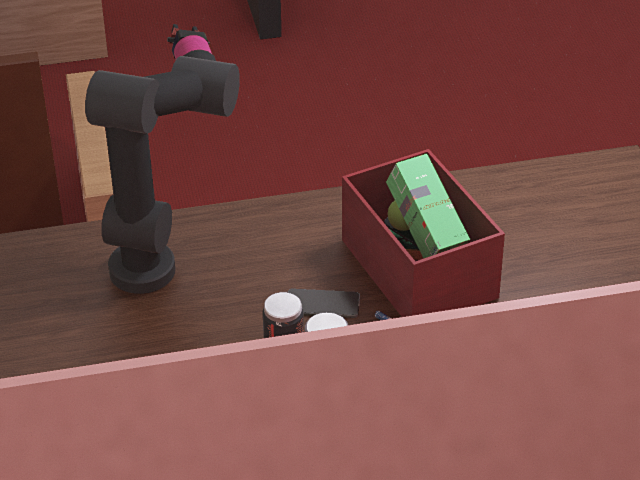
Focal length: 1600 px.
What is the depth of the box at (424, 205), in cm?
321.6
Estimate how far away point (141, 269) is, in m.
3.198
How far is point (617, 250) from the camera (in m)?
3.294
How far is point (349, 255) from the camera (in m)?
3.290
